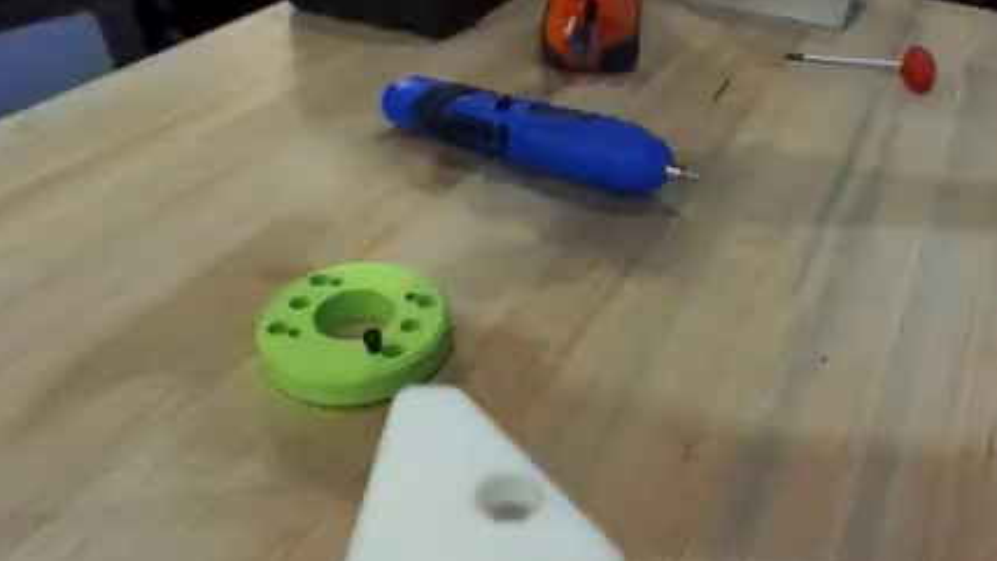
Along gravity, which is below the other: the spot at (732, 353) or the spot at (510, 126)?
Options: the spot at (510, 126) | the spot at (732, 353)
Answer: the spot at (732, 353)
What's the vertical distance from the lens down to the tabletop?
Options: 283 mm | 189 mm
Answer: 283 mm
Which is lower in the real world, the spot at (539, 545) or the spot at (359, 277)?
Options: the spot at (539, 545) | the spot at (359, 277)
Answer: the spot at (359, 277)
